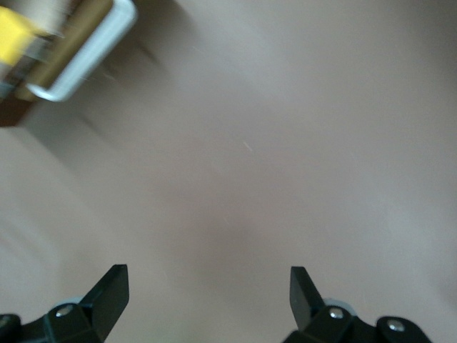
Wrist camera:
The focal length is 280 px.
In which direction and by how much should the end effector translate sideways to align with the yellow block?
My estimate is 23.9 centimeters to the left.
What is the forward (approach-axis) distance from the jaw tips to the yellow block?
18.9 centimeters in the pointing direction.
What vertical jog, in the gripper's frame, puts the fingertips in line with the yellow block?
About 20.8 centimeters up.
